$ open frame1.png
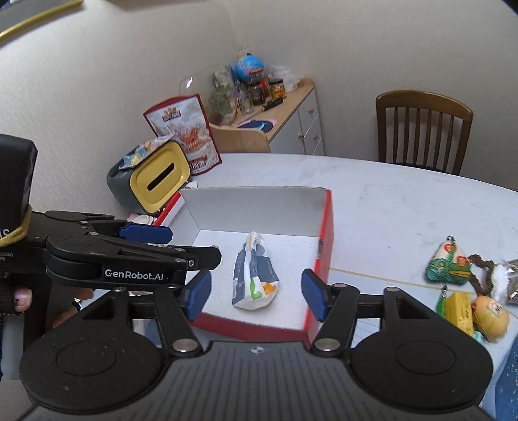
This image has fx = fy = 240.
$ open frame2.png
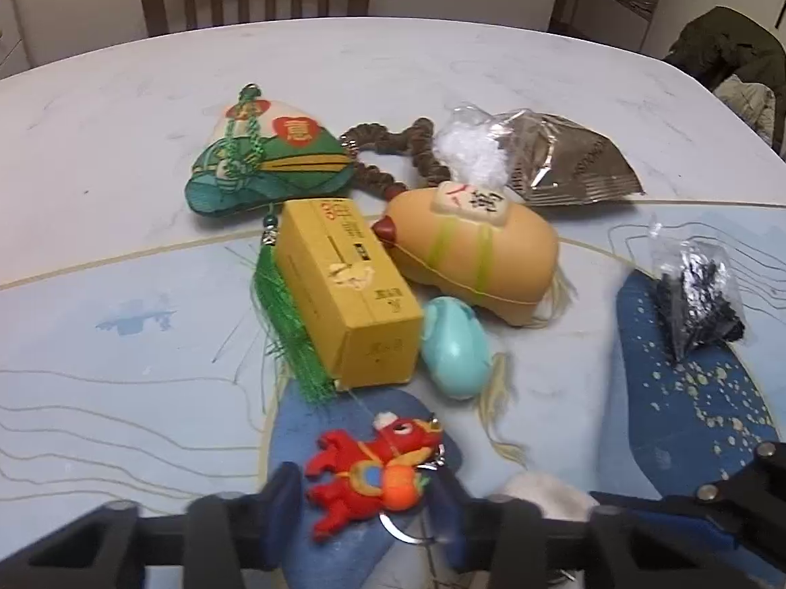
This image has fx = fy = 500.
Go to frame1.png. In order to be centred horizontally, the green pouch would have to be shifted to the left.
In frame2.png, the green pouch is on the left.
